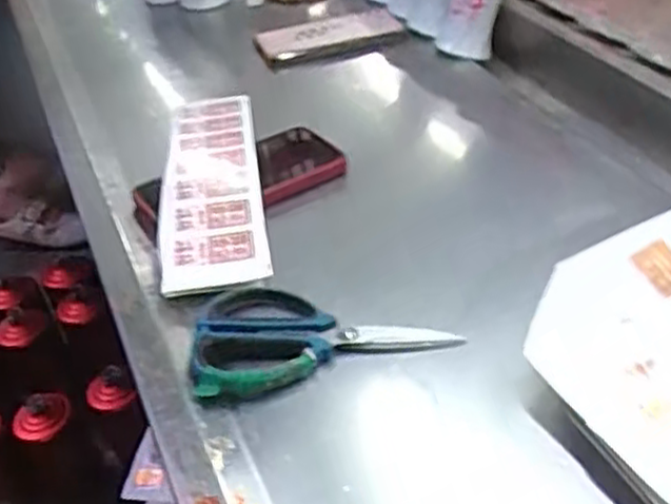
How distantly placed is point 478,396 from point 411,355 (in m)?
0.053

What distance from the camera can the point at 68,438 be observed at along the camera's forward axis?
1.096 meters

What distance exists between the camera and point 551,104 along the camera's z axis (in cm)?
79.2

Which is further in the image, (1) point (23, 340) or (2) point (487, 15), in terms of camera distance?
(1) point (23, 340)

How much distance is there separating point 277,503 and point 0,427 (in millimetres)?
784

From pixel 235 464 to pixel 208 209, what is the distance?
248 millimetres

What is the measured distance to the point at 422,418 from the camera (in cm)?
45.1

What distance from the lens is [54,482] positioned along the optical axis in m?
1.113

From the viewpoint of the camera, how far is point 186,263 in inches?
22.27

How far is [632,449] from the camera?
400 mm

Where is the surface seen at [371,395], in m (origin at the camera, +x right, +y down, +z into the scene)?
(0.021, 0.085, 0.462)

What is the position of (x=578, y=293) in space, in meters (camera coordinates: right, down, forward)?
(0.144, 0.025, 0.460)

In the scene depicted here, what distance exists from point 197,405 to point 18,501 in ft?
2.556

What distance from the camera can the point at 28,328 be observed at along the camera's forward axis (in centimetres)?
119.7

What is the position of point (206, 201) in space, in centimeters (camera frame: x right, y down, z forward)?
(-10.2, -4.0, 63.3)

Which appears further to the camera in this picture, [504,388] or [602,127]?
[602,127]

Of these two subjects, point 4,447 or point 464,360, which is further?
point 4,447

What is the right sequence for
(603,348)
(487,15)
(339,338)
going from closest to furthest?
(603,348)
(339,338)
(487,15)

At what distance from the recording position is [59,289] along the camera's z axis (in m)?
1.270

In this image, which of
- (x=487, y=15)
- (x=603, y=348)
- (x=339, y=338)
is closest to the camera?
(x=603, y=348)

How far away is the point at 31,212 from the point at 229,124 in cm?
98.9

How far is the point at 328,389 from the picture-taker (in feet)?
1.551

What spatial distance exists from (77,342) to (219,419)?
794 millimetres
